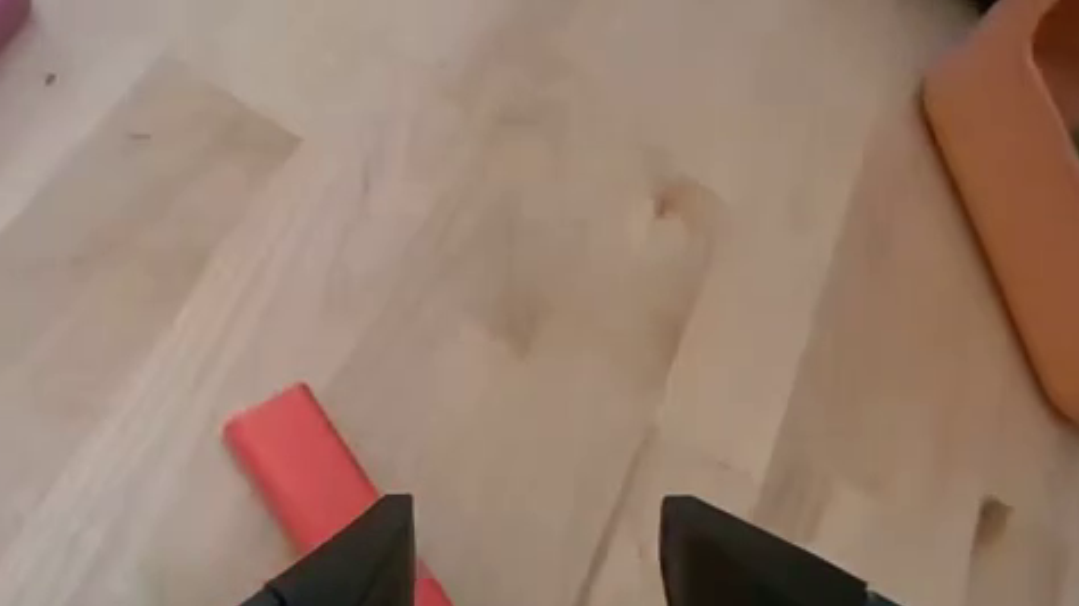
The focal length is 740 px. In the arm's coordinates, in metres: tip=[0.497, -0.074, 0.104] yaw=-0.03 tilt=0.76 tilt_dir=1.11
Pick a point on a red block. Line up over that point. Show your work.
Red block: pixel (326, 490)
Where the gripper would land: (364, 596)
Gap right in the image ≈ -0.015 m
Gap up in the image ≈ 0.026 m
Image right, in the arm's axes = (cos(yaw), sin(yaw)) = (cos(-0.03), sin(-0.03)) = (1.000, -0.030)
Image up, in the arm's axes = (-sin(yaw), cos(yaw)) = (0.030, 1.000)
Move = gap right × image right + gap up × image up = -0.015 × (1.000, -0.030) + 0.026 × (0.030, 1.000) = (-0.014, 0.026) m
Goal = tip + move = (0.497, -0.074) + (-0.014, 0.026) = (0.483, -0.048) m
Distance to move = √((-0.014)² + 0.026²) = 0.030 m
Lined up before moving (within 0.02 m)? 0.030 ≥ 0.02, so no
